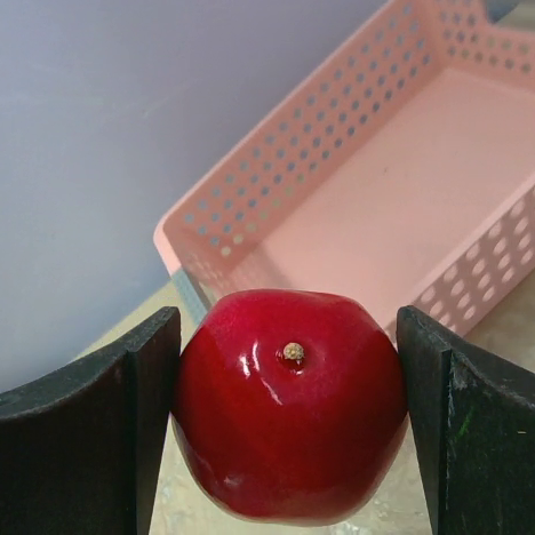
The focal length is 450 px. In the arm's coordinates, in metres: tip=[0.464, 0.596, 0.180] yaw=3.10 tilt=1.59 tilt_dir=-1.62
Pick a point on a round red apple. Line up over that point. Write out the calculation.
Round red apple: pixel (289, 412)
Where the gripper would land: (290, 314)
Error right in the image ≈ 0.011 m
Error up in the image ≈ -0.042 m
Image right, in the arm's axes = (cos(yaw), sin(yaw)) = (cos(3.10), sin(3.10)) = (-0.999, 0.042)
Image up, in the arm's axes = (-sin(yaw), cos(yaw)) = (-0.042, -0.999)
Move = error right * image right + error up * image up = 0.011 * (-0.999, 0.042) + (-0.042) * (-0.042, -0.999) = (-0.009, 0.042) m
New position = tip + move = (0.464, 0.596) + (-0.009, 0.042) = (0.455, 0.638) m
Length of the move = sqrt((-0.009)^2 + 0.042^2) = 0.043 m
Lined up already (within 0.02 m)? 0.043 >= 0.02, so no
